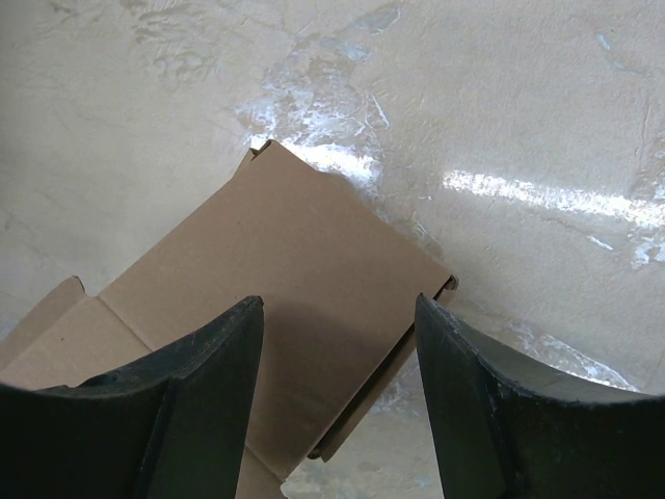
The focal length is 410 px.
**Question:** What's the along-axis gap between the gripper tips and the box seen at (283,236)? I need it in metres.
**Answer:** 0.034 metres

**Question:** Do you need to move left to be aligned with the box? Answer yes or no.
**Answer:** yes

